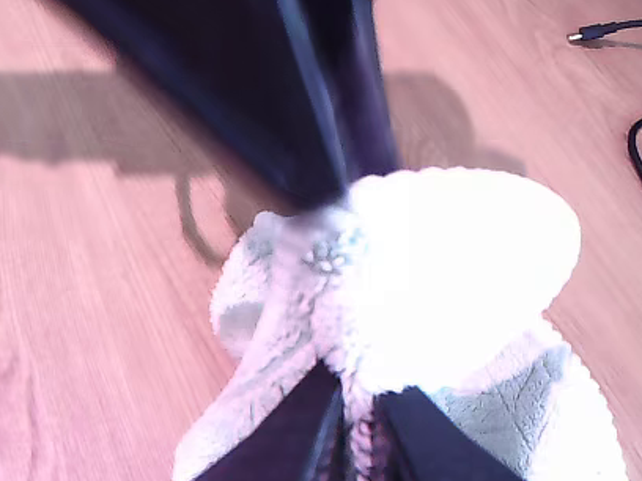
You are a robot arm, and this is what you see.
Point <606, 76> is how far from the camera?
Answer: 15.9 in
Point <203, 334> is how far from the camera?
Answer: 11.3 in
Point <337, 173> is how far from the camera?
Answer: 4.4 in
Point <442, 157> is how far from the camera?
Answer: 13.9 in
